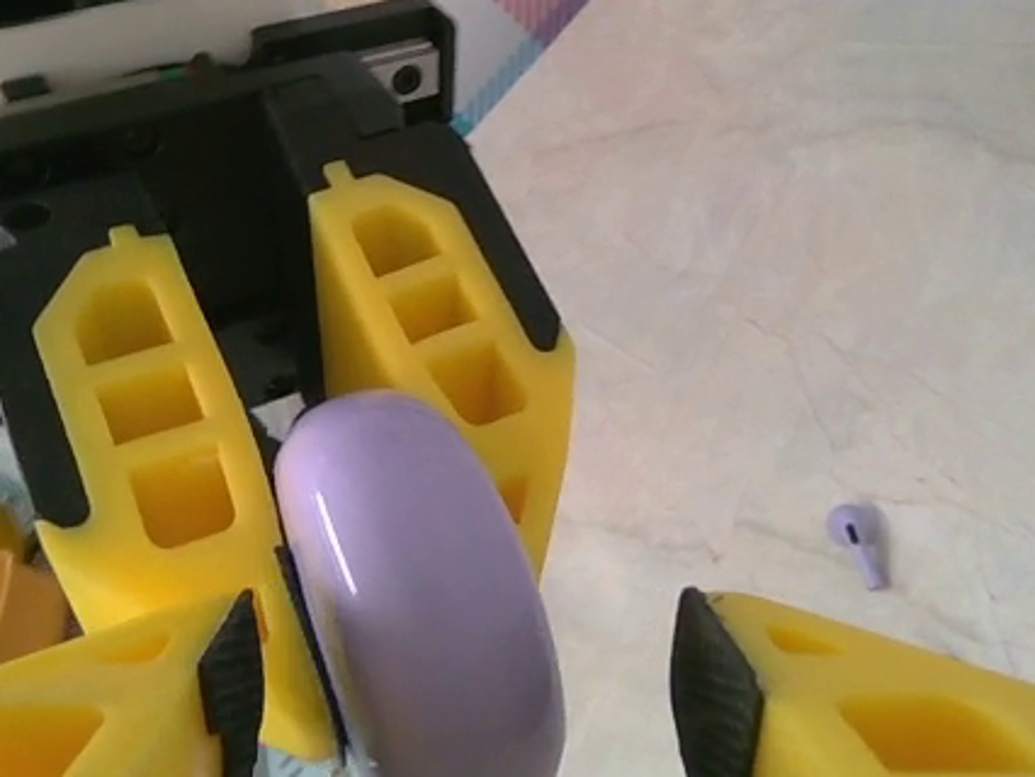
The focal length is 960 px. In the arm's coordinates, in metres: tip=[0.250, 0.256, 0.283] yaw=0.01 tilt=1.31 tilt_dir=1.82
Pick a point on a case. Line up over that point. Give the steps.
Case: pixel (428, 634)
Spot straight below the gripper: (465, 645)
Gap right in the image ≈ 0.003 m
Gap up in the image ≈ -0.003 m
Image right, in the arm's axes = (cos(yaw), sin(yaw)) = (cos(0.01), sin(0.01)) = (1.000, 0.010)
Image up, in the arm's axes = (-sin(yaw), cos(yaw)) = (-0.010, 1.000)
Move = gap right * image right + gap up * image up = 0.003 * (1.000, 0.010) + (-0.003) * (-0.010, 1.000) = (0.003, -0.003) m
Target = tip + move = (0.250, 0.256) + (0.003, -0.003) = (0.253, 0.253) m
Distance to move = sqrt(0.003^2 + (-0.003)^2) = 0.004 m
Already lined up (within 0.02 m)? 0.004 < 0.02, so yes
